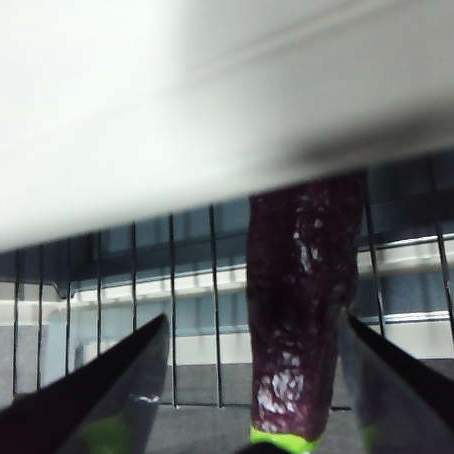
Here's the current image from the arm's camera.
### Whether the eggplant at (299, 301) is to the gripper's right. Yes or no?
Yes.

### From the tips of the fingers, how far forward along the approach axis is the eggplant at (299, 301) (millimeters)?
5 mm.

